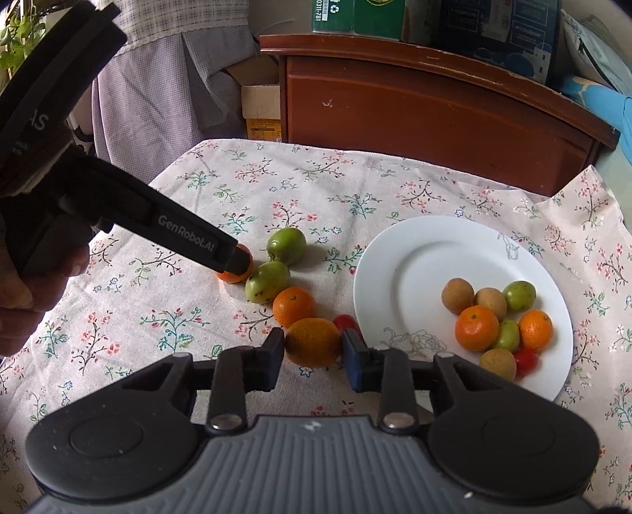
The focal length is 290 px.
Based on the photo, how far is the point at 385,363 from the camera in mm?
86

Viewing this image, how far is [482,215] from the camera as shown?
0.940 ft

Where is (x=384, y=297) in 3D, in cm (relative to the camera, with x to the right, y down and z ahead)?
(5.3, 2.4, 21.3)

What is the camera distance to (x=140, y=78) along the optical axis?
41.4 centimetres

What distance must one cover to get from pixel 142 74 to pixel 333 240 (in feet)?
1.681

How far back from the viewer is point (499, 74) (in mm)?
225

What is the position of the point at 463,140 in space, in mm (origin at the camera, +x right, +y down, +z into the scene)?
(194, -161, 316)

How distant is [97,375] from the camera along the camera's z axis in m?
0.166

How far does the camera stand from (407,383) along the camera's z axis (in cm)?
7.3

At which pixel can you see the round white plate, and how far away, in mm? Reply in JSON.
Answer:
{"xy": [418, 253], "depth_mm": 250}

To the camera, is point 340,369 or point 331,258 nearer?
point 340,369

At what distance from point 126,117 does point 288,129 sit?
0.373 meters

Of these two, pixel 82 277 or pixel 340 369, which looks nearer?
pixel 340 369

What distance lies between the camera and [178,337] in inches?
7.73

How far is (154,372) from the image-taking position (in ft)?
0.249

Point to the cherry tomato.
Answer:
[345,322]

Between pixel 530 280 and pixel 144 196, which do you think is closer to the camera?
pixel 144 196

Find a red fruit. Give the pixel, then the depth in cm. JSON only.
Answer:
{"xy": [527, 360], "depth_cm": 16.1}

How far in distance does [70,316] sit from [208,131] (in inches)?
18.60

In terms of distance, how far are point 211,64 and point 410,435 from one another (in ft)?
1.991
